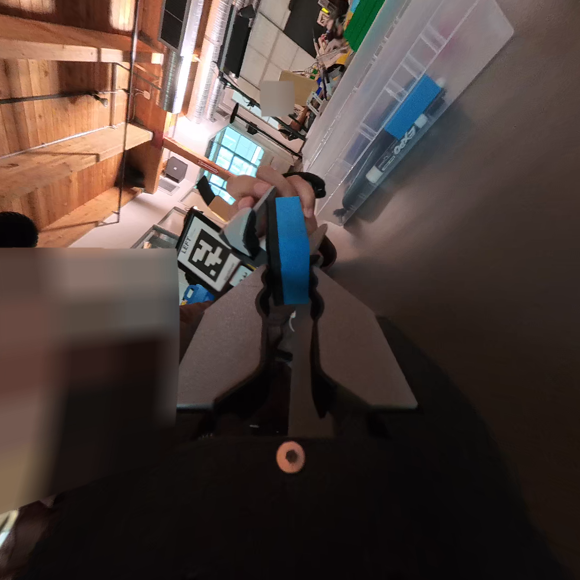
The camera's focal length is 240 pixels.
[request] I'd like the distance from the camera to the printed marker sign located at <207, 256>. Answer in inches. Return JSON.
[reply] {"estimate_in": 36.9}
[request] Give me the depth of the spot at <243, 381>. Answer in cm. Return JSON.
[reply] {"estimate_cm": 6.9}
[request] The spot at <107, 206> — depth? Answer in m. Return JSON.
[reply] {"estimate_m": 4.503}
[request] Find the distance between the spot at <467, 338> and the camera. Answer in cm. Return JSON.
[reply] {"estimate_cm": 15.6}
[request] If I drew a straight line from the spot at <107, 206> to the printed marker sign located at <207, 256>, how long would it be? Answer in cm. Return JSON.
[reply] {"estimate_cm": 490.4}
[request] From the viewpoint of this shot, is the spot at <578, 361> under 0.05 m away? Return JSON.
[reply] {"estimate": false}
